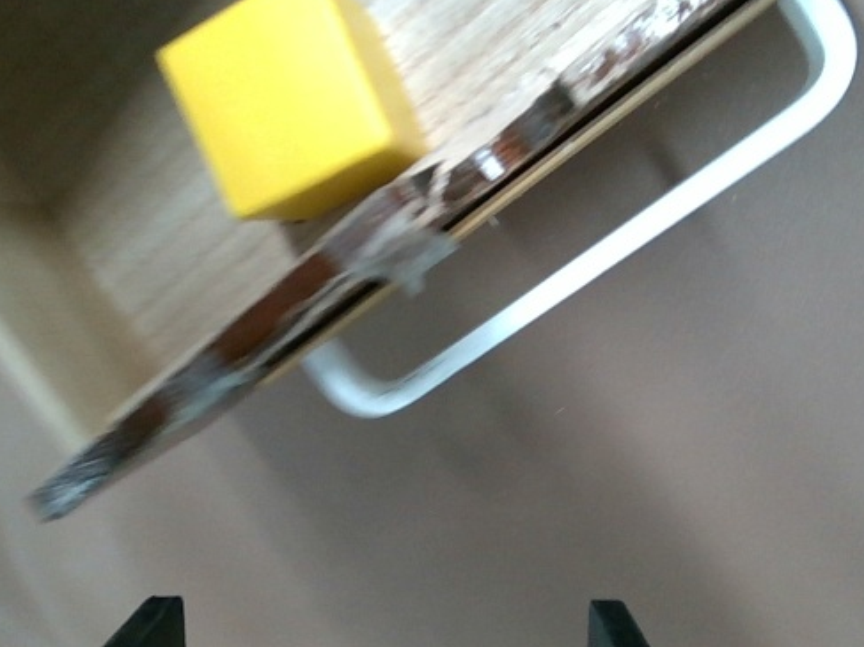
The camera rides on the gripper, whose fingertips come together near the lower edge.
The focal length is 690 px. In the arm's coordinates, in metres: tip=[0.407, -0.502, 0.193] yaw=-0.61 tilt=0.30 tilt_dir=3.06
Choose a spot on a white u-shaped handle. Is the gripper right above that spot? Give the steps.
White u-shaped handle: pixel (604, 254)
Spot straight below the gripper: (513, 387)
Gap right in the image ≈ 0.045 m
Gap up in the image ≈ 0.082 m
Image right, in the arm's axes = (cos(yaw), sin(yaw)) = (cos(-0.61), sin(-0.61)) = (0.820, -0.573)
Image up, in the arm's axes = (-sin(yaw), cos(yaw)) = (0.573, 0.820)
Move = gap right · image right + gap up · image up = 0.045 · (0.820, -0.573) + 0.082 · (0.573, 0.820) = (0.084, 0.041) m
Goal = tip + move = (0.407, -0.502) + (0.084, 0.041) = (0.491, -0.461) m
Distance to move = √(0.084² + 0.041²) = 0.093 m
Lined up (within 0.02 m)? 0.093 ≥ 0.02, so no
